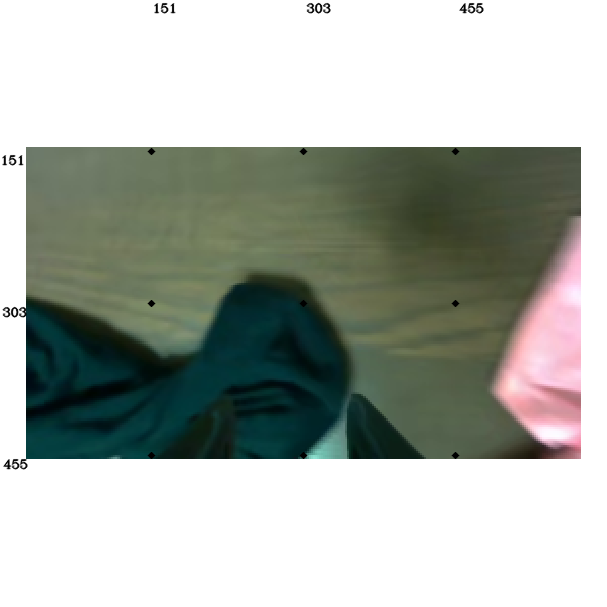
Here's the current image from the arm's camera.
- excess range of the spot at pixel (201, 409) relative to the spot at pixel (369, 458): 0.19 m.
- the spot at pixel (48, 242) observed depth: 0.29 m.
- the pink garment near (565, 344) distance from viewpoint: 0.24 m.
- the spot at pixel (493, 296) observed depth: 0.25 m.
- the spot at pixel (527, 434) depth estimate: 0.24 m.
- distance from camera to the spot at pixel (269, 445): 0.25 m.
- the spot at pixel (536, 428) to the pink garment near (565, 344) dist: 0.06 m.
